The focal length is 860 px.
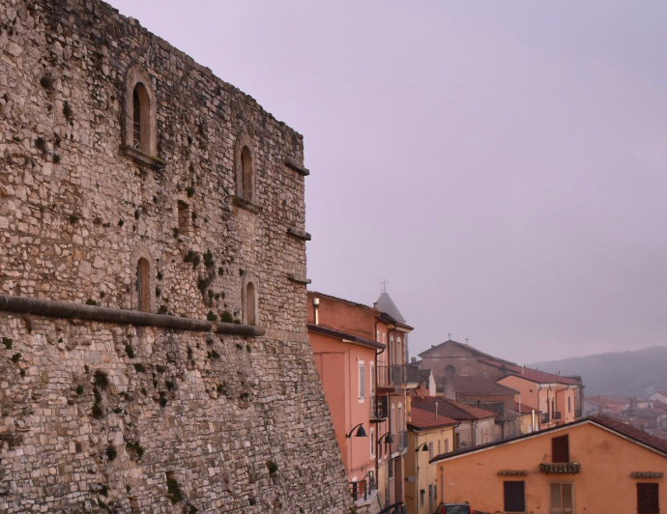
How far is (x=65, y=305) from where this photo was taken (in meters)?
11.4

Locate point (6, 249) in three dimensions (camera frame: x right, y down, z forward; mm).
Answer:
(-4130, -98, 10487)

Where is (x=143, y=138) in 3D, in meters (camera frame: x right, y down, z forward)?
(-3.19, -1.99, 14.29)

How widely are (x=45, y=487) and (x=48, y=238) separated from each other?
335 centimetres

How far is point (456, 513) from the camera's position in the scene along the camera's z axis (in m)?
30.2

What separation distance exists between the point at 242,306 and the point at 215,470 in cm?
398

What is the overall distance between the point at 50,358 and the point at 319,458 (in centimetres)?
994

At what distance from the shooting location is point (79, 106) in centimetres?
1236

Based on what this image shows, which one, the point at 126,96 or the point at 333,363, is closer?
the point at 126,96

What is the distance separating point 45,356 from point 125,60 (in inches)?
209

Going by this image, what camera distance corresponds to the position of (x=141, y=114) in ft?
47.0

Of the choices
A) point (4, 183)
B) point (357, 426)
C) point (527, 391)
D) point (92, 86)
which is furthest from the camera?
point (527, 391)

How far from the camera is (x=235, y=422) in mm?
16041

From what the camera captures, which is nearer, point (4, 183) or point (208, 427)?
point (4, 183)

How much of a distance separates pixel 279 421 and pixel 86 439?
23.8 feet

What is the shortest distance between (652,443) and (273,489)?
18831 mm

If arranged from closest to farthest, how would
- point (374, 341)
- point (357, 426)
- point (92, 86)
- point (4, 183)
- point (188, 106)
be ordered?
1. point (4, 183)
2. point (92, 86)
3. point (188, 106)
4. point (357, 426)
5. point (374, 341)

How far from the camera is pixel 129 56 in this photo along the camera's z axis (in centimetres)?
1386

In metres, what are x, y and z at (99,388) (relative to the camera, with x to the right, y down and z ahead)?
(-3.35, 1.89, 11.94)

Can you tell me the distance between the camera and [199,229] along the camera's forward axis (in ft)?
52.5

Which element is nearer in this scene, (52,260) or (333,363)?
(52,260)

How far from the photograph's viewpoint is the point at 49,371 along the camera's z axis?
1089cm

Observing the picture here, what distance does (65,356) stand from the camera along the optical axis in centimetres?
1135
